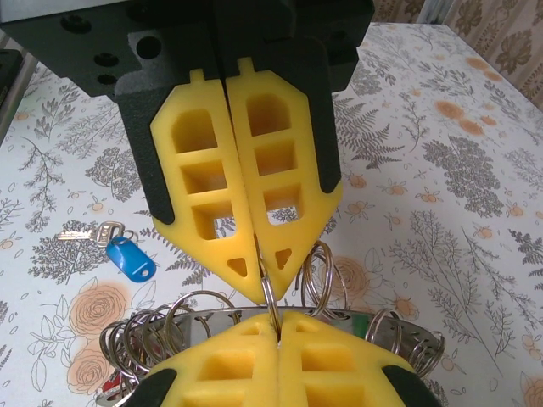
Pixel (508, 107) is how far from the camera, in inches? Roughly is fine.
About 19 inches.
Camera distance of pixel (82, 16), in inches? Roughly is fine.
About 3 inches.
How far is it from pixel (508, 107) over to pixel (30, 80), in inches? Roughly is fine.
About 26 inches.
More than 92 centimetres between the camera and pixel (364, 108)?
No.
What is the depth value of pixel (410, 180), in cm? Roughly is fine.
About 37 centimetres.
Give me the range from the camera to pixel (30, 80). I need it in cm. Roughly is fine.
About 40 centimetres.
